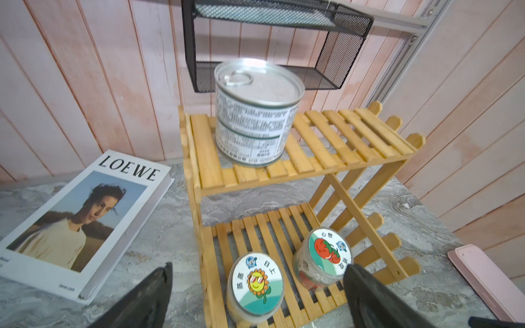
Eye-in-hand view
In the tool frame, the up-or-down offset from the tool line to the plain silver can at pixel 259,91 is 73 millimetres up.
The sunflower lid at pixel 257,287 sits 261 millimetres from the camera.
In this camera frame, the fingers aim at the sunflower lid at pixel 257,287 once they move down.
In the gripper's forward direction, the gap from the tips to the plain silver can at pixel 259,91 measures 84 millimetres.
